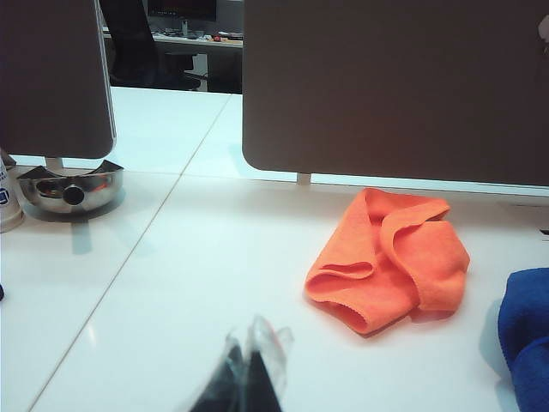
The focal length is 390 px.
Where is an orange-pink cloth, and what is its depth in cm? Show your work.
Pixel: (386, 257)
Edge pixels: (336, 227), (459, 303)
Size in the image = √((459 - 336)² + (303 - 227)²) = 145 px
Actual size ≈ 16.3 cm
Depth = focal length · actual size / size in the image = 390 · 16.3 / 145 = 43.8 cm
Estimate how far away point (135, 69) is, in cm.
285.2
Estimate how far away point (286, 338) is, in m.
0.331
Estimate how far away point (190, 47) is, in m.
3.406
